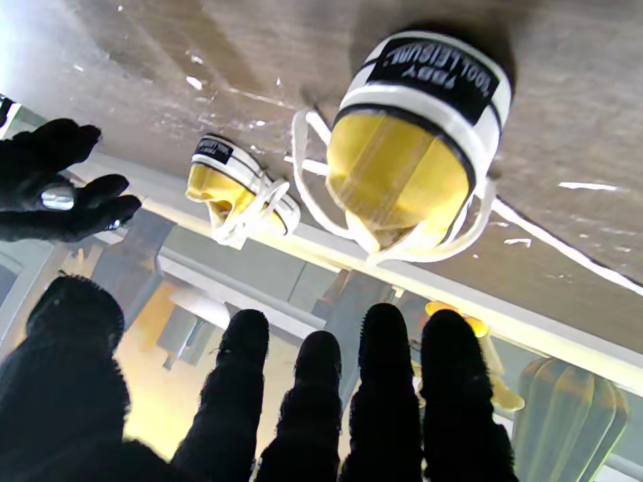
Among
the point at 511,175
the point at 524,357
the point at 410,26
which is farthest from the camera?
the point at 524,357

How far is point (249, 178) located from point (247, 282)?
0.322m

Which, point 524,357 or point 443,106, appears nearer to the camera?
point 443,106

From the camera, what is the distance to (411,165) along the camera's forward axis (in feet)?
0.438

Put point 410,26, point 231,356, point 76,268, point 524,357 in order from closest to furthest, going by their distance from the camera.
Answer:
point 231,356
point 410,26
point 524,357
point 76,268

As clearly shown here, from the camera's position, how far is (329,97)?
0.220 meters

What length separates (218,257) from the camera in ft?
2.249

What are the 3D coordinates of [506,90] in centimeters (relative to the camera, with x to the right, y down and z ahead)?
(6.8, -5.5, 14.2)

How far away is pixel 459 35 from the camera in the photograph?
0.456 ft

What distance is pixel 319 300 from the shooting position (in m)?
0.615

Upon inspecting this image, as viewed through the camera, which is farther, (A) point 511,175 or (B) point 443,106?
(A) point 511,175

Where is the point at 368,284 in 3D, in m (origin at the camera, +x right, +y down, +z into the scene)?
(0.076, 0.073, 0.601)

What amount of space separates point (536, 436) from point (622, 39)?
1.731 feet

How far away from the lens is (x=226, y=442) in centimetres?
8.3

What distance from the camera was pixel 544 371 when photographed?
51.3cm

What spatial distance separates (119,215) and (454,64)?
0.796 ft

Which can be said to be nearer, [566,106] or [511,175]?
[566,106]

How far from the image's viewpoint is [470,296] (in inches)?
21.29

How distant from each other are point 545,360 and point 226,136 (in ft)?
1.676

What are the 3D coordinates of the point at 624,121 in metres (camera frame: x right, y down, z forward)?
(0.114, -0.045, 0.147)

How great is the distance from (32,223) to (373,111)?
0.800 feet

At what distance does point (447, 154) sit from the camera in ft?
0.436

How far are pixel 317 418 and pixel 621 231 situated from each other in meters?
0.223
